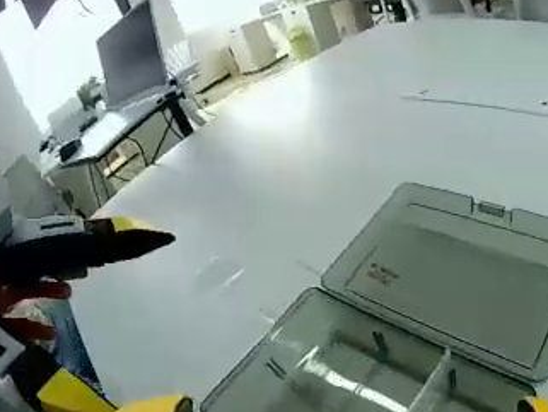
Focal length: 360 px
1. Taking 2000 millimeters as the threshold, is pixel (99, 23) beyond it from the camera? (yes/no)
yes
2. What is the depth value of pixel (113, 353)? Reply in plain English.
Depth: 342 millimeters.
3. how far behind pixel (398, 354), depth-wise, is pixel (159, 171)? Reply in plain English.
511 millimeters behind.
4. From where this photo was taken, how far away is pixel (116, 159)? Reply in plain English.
About 3483 millimeters from the camera.
